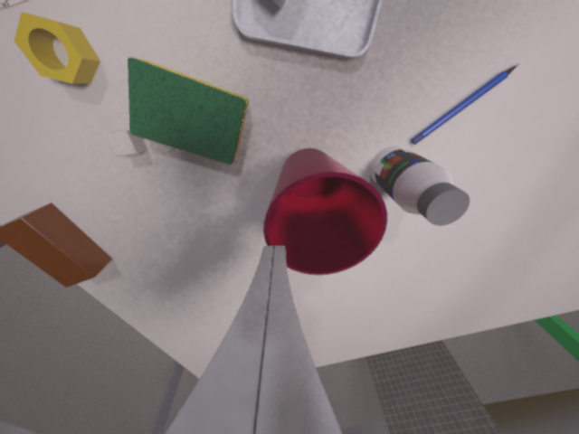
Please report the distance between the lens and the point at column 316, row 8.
6.6 in.

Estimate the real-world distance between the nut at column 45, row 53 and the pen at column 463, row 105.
14.0 in.

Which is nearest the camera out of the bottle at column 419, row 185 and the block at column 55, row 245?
The bottle.

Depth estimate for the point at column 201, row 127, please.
7.4 in.

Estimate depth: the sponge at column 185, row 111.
7.2 in.

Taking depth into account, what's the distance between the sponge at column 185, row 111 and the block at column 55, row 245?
8.4 in.

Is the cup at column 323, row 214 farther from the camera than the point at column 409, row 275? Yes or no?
No.

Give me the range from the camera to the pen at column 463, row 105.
8.0 in.

